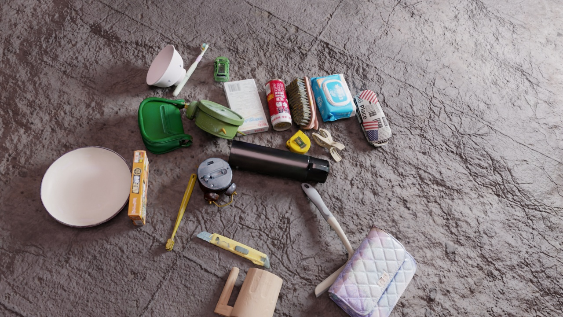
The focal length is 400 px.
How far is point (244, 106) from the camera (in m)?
1.055
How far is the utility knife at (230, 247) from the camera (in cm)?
91.4
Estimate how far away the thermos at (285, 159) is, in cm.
98.1
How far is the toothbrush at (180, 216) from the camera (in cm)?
92.7
